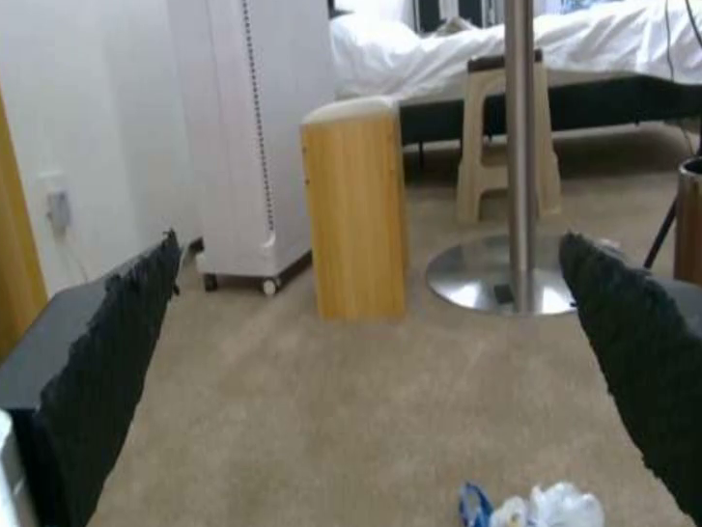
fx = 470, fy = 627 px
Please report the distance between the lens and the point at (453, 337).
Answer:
115.5cm
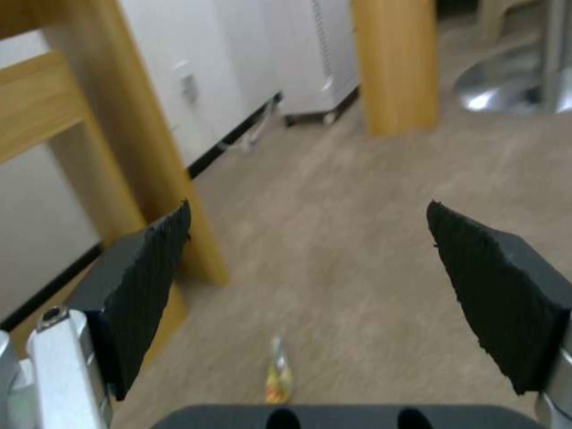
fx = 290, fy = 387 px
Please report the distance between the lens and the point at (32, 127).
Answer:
50.3cm
